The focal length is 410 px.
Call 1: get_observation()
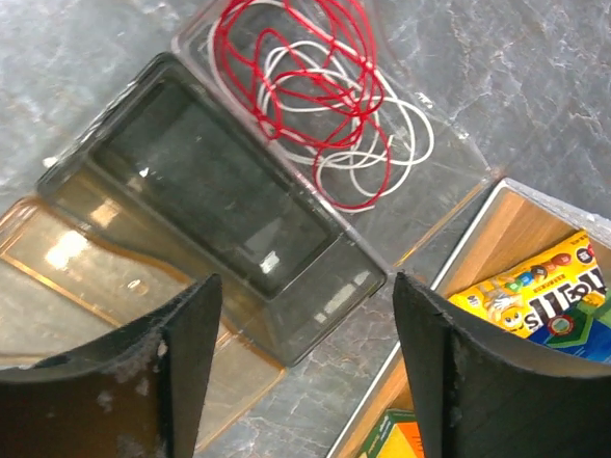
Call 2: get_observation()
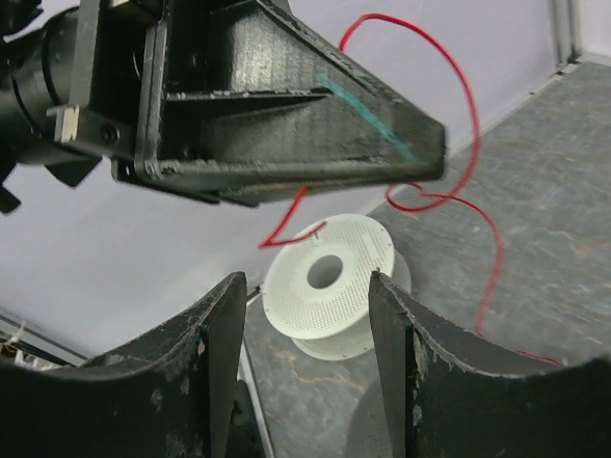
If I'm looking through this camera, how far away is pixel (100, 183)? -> ~58.4cm
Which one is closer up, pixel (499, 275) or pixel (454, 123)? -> pixel (499, 275)
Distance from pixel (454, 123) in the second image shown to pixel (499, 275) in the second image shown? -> ~33.8cm
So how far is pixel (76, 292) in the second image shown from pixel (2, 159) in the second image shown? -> ~54.6cm
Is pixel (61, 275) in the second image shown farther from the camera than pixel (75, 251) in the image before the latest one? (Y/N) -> Y
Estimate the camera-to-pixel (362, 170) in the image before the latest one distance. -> ~26.7cm
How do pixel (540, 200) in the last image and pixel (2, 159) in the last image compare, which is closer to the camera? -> pixel (2, 159) in the last image
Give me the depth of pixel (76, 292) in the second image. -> ~67.0cm
